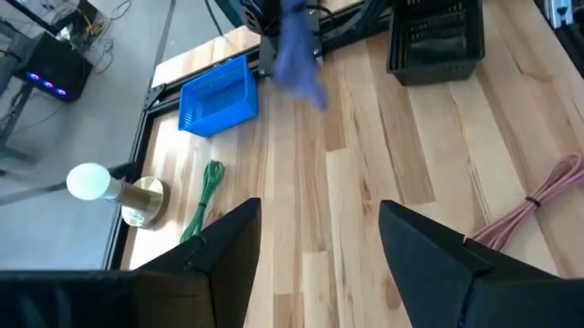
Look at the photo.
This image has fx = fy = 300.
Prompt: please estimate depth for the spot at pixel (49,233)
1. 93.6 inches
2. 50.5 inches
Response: 1

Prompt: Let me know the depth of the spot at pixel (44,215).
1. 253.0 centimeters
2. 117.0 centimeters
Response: 1

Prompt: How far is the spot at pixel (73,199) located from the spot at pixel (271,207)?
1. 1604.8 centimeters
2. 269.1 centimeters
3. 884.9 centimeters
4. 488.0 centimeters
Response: 2

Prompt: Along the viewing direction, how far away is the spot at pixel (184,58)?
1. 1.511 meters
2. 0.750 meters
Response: 2

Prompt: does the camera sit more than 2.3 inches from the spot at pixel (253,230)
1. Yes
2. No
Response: 1

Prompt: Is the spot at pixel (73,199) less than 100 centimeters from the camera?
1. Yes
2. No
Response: 2

